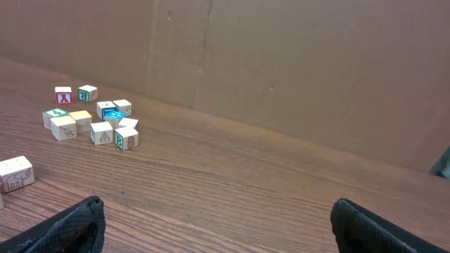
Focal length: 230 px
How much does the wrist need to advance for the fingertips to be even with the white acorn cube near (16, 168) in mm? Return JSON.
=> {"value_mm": 161}
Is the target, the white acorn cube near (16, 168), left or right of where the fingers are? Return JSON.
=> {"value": "left"}
